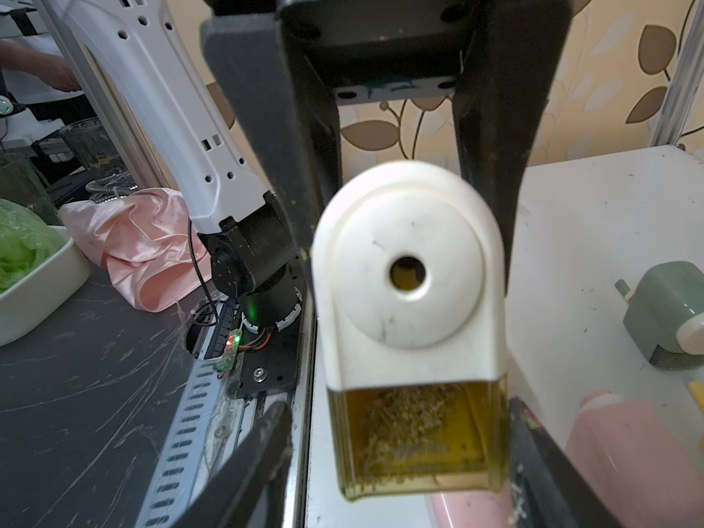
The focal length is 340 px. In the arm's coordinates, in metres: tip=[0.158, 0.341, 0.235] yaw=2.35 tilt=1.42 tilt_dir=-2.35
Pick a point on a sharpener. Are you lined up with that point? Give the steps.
Sharpener: pixel (408, 348)
Spot straight below the gripper: (400, 425)
Gap right in the image ≈ 0.004 m
Gap up in the image ≈ 0.004 m
Image right, in the arm's axes = (cos(yaw), sin(yaw)) = (cos(2.35), sin(2.35)) = (-0.703, 0.711)
Image up, in the arm's axes = (-sin(yaw), cos(yaw)) = (-0.711, -0.703)
Move = gap right × image right + gap up × image up = 0.004 × (-0.703, 0.711) + 0.004 × (-0.711, -0.703) = (-0.006, 0.000) m
Goal = tip + move = (0.158, 0.341) + (-0.006, 0.000) = (0.152, 0.341) m
Length of the move = √((-0.006)² + 0.000²) = 0.006 m
Lined up (within 0.02 m)? 0.006 < 0.02, so yes
